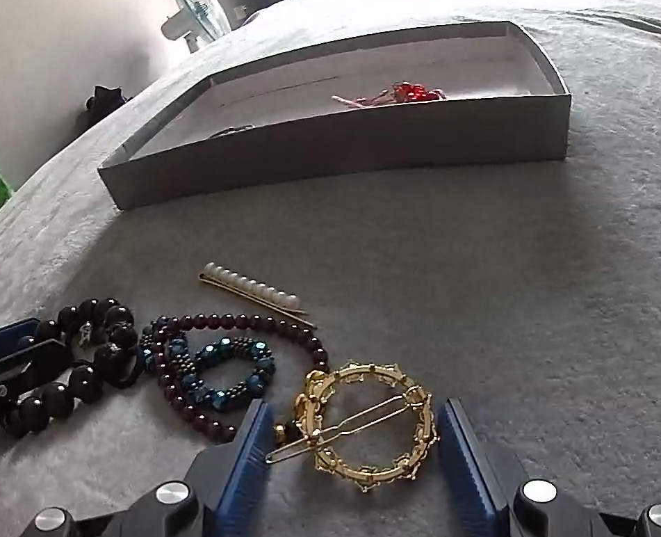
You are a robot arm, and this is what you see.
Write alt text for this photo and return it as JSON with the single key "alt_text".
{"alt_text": "Beaded bracelets, a gold-coloured ring-shaped ornament and a pearl-studded hair pin lie on grey fabric in front of a shallow box, with two gripper jaws in the foreground."}
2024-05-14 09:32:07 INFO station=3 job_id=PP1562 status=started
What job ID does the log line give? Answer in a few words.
PP1562
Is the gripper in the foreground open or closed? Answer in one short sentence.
The gripper is open, with a gap between its two jaws.
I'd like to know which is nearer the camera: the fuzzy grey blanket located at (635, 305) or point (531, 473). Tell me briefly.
Point (531, 473) is closer to the camera.
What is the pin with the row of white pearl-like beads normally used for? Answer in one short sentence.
It is normally used to hold hair in place and decorate it.
